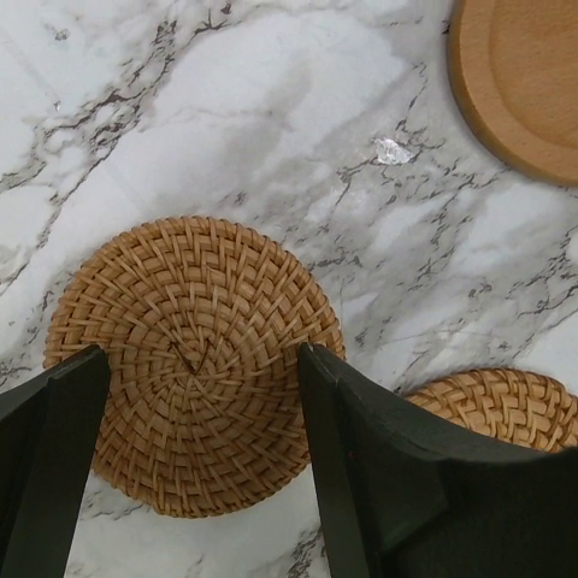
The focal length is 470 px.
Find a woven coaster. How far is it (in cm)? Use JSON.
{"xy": [200, 310], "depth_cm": 14.6}
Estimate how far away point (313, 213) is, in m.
0.157
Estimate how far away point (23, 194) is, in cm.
15.5
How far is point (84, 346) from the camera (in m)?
0.147
